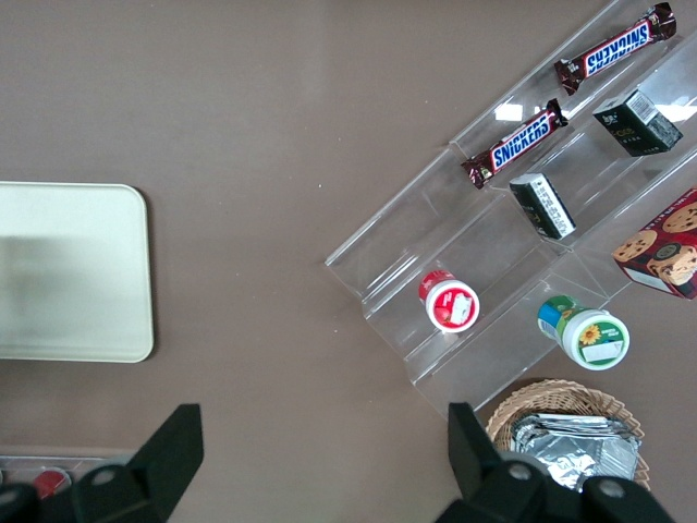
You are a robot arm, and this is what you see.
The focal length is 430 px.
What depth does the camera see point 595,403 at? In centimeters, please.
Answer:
Close to 60.4 cm.
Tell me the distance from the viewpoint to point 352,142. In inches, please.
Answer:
Roughly 22.9 in from the viewpoint.
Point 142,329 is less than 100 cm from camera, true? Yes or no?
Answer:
yes
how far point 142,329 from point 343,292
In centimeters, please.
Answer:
Roughly 29.9 cm.
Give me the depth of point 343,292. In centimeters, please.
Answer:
61.8 cm, roughly.
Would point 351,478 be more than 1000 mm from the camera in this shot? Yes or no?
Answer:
no
